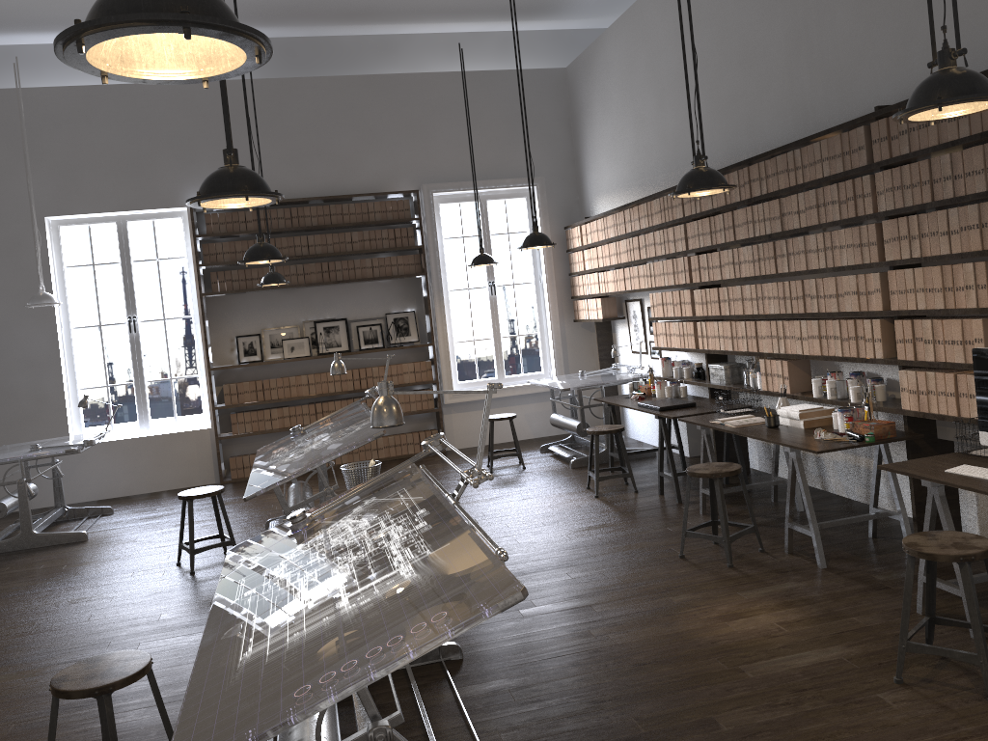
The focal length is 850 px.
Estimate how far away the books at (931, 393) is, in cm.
457.1
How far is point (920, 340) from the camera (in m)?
4.601
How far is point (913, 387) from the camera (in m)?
4.679
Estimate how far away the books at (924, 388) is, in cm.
464.1
